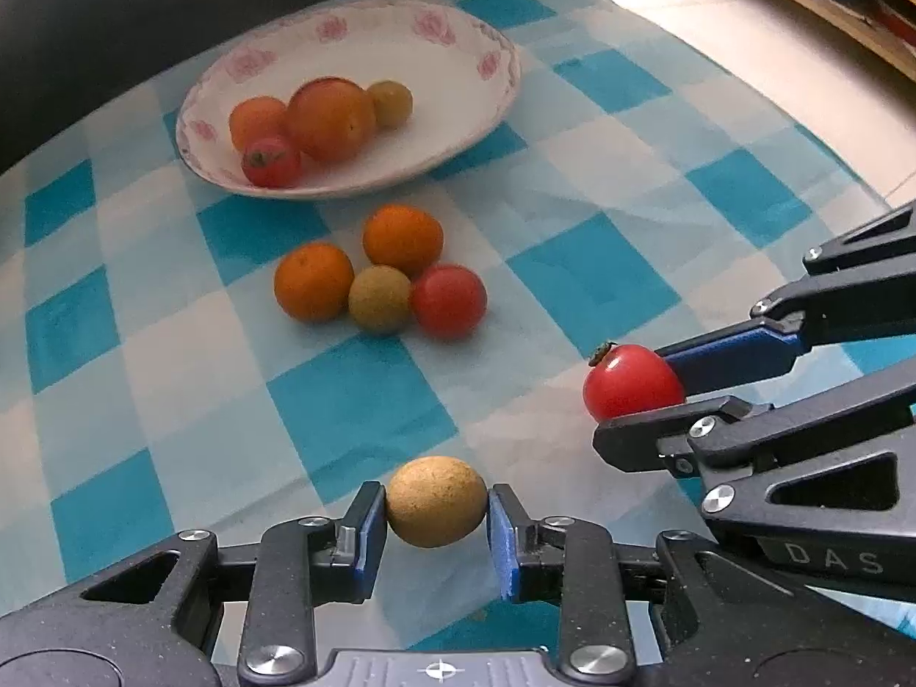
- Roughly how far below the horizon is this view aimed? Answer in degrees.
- 61 deg.
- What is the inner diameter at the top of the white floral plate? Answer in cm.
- 17 cm.
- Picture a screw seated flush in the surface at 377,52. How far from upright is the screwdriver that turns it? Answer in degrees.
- 13 deg.
